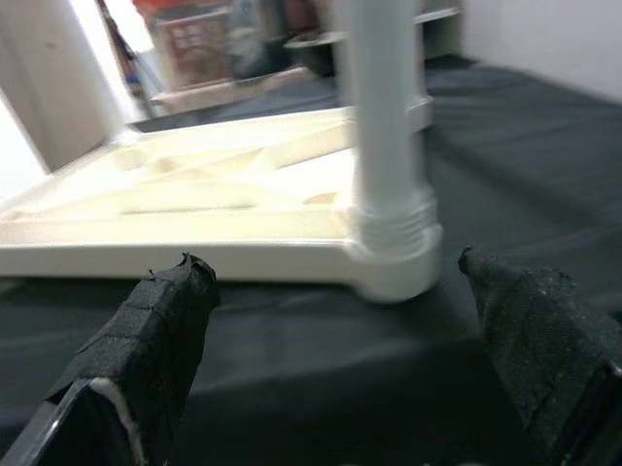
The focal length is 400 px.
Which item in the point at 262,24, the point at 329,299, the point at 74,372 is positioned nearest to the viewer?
the point at 74,372

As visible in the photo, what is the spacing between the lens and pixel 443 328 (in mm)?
204

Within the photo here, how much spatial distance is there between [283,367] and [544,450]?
15.0cm

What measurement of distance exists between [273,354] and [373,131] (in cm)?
12.9

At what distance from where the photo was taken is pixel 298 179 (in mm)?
400

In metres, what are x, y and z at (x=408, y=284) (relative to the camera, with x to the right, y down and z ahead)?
(0.053, 0.029, 0.223)

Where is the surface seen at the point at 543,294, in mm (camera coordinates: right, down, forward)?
(43, 11, 73)

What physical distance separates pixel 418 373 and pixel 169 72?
3.958 feet

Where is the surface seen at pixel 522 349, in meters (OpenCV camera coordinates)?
(0.041, 0.023, 0.077)

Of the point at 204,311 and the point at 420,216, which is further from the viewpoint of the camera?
the point at 420,216

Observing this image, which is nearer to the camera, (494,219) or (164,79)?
(494,219)

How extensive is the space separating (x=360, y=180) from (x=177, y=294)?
153 mm

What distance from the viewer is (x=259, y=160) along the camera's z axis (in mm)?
428

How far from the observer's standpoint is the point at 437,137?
17.82 inches

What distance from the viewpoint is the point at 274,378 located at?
0.199m

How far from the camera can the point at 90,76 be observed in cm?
54.3

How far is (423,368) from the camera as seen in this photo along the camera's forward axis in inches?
7.49

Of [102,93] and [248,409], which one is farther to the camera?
[102,93]

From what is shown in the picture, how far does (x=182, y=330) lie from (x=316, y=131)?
0.399 meters

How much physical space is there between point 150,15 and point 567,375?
129.9 centimetres

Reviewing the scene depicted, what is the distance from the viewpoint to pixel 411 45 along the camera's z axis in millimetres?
180

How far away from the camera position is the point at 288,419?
18.7 centimetres

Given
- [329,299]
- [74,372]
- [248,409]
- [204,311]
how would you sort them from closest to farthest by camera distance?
[74,372]
[204,311]
[248,409]
[329,299]
